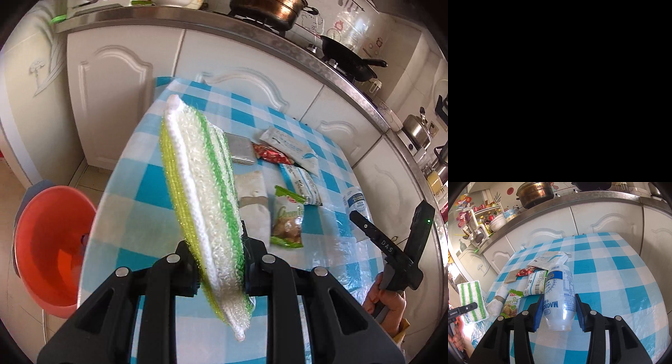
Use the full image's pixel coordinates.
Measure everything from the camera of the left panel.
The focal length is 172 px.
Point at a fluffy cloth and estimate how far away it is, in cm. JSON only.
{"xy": [204, 207], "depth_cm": 7.8}
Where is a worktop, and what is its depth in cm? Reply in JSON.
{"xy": [140, 202], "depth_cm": 17.5}
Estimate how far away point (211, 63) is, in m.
0.366
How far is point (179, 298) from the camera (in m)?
0.131
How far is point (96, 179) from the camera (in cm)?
73.2
